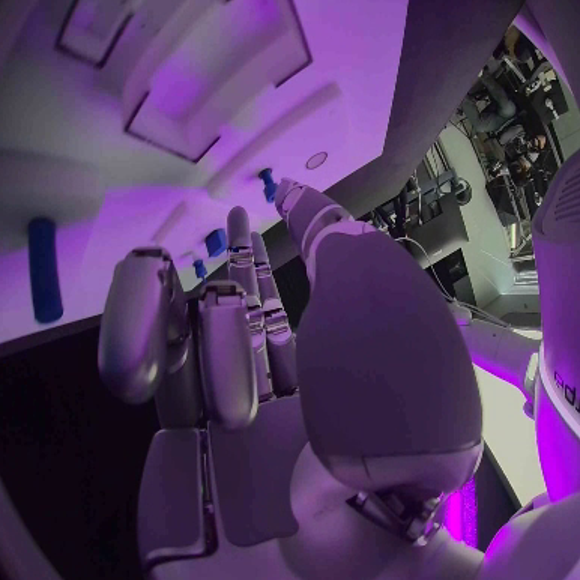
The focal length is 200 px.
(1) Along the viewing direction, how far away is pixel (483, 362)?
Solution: 313 millimeters
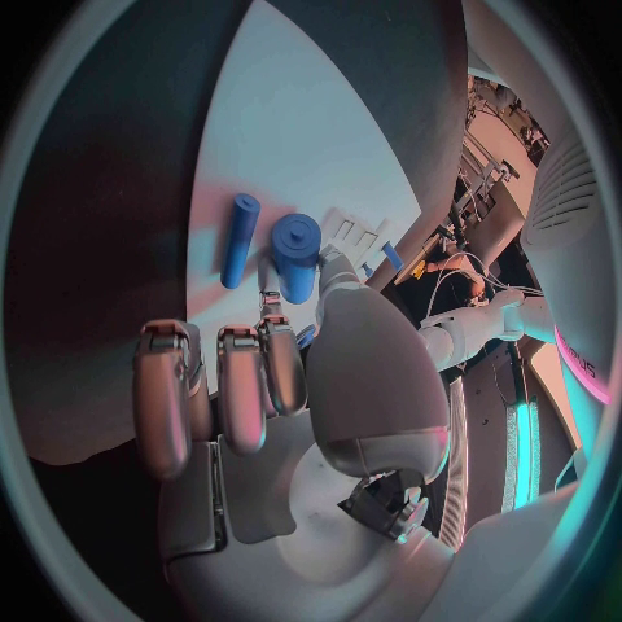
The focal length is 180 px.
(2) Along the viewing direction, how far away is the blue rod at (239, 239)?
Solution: 85 millimeters
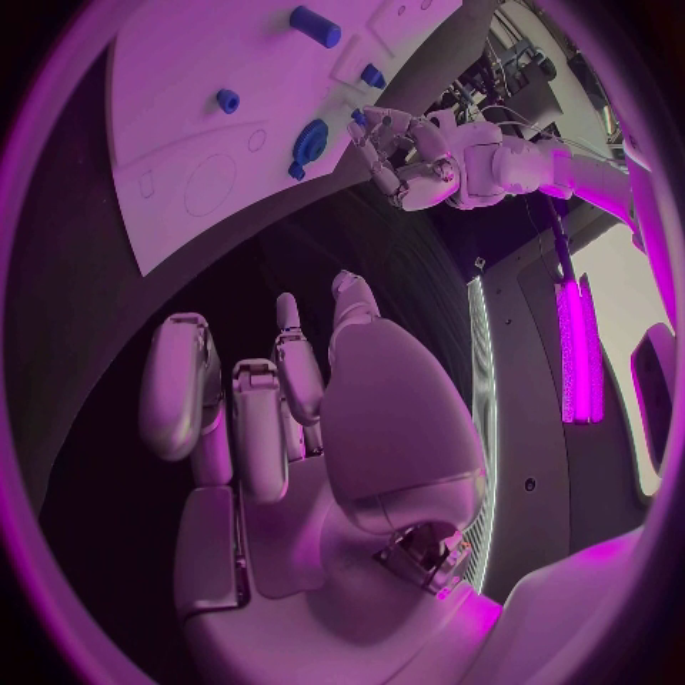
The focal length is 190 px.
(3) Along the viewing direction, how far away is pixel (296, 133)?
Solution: 219 millimeters
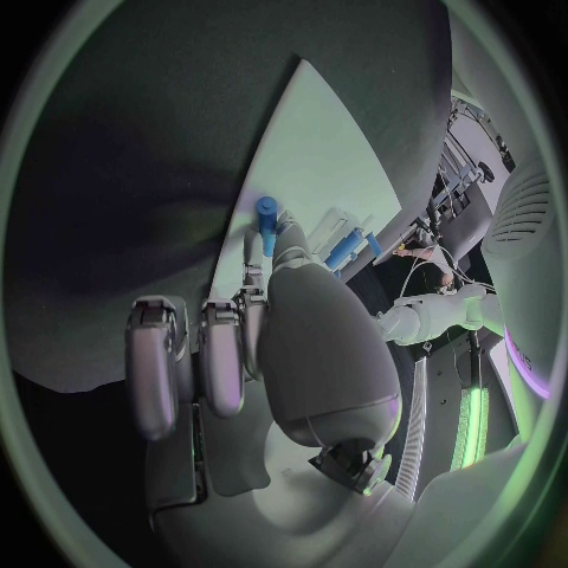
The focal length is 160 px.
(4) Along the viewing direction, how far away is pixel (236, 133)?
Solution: 66 millimeters
